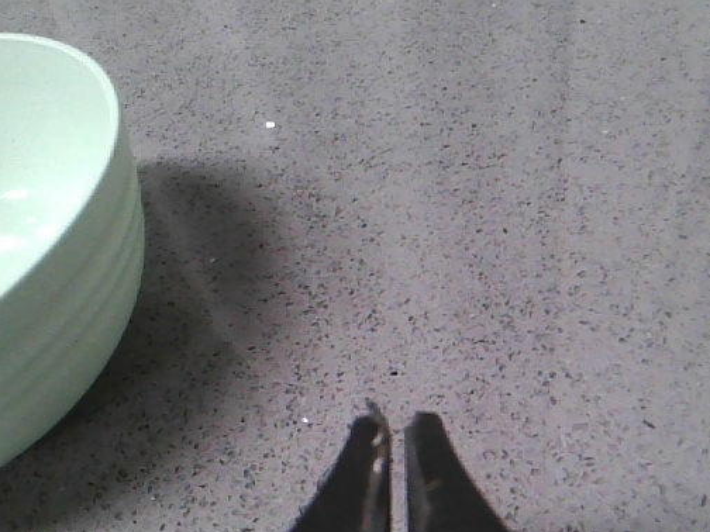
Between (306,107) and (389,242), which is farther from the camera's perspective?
(306,107)

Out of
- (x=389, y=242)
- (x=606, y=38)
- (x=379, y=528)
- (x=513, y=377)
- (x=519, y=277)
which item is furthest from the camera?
(x=606, y=38)

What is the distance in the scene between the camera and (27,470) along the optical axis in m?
0.26

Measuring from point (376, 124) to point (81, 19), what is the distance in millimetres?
278

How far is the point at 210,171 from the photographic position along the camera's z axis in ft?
1.21

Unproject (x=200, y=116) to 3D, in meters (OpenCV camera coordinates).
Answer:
(-0.089, -0.086, 0.406)

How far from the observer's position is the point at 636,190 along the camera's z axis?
1.000 feet

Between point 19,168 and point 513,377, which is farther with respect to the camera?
point 19,168

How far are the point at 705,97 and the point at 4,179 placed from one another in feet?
1.10

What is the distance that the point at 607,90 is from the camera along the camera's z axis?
35.8 centimetres

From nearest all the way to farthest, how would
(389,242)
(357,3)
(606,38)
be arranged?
1. (389,242)
2. (606,38)
3. (357,3)

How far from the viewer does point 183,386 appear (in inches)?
10.74

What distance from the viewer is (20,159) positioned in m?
0.32

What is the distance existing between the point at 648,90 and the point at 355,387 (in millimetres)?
223

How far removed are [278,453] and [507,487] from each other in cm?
8.1

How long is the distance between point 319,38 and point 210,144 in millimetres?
115

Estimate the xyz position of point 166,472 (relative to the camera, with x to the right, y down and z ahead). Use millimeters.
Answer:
(-66, 73, 248)

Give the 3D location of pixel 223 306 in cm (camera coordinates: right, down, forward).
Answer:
(-5.6, 1.7, 29.9)

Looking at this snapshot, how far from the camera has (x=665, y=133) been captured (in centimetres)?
32.7

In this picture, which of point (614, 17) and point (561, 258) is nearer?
point (561, 258)

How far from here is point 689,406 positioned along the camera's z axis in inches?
9.07

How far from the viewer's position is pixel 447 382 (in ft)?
0.83

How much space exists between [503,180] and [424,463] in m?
0.25
